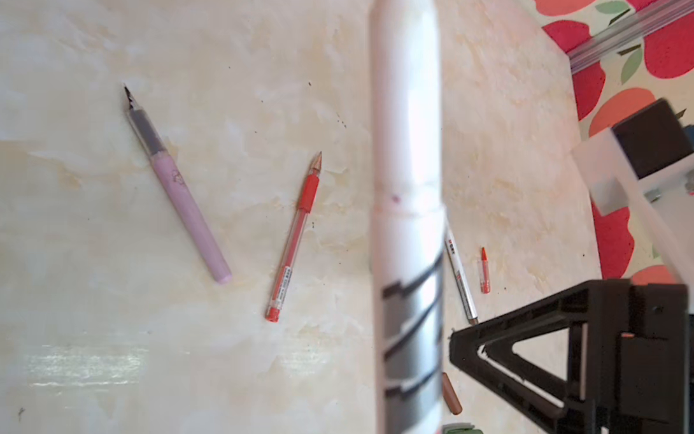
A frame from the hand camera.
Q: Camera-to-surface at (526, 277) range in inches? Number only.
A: 21.4
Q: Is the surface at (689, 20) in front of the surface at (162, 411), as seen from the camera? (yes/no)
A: no
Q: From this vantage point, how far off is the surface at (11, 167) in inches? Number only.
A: 9.7
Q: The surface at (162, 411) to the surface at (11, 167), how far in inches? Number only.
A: 5.5
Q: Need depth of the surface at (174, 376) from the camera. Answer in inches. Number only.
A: 10.2
